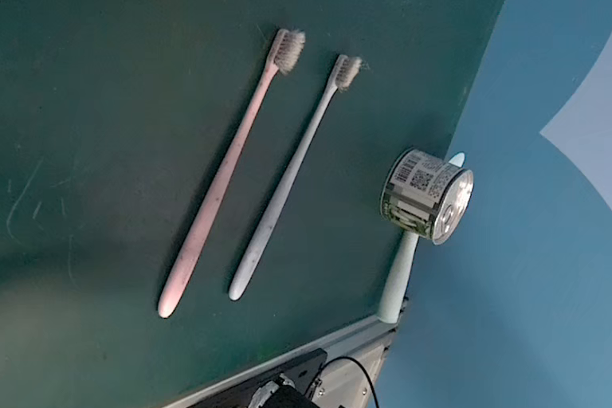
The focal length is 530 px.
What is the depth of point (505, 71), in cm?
60.1
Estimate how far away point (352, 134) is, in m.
0.44
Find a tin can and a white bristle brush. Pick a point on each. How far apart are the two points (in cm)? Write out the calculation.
Tin can: at (428, 189), depth ≈ 50.9 cm
White bristle brush: at (290, 39), depth ≈ 32.2 cm
Difference across the image ≈ 14.6 cm
Depth difference = 50.9 - 32.2 = 18.7 cm
Total distance = √(difference across the image² + depth difference²) = √(14.6² + 18.7²) = 23.7 cm
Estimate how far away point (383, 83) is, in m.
0.45
